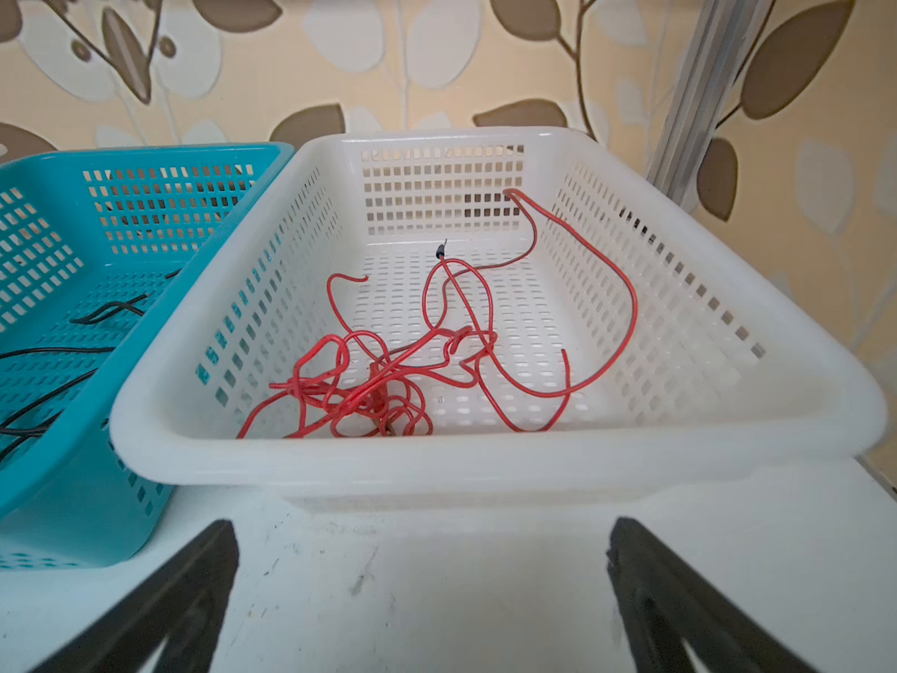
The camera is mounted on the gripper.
If the hand keeps moving straight where it points, how far until the fingertips are level with the white basket @ (733, 388)? Round it. Say it as you would aloud.
seven centimetres
Would the gripper have to move left or right to meet the white basket @ (733, 388)?
right
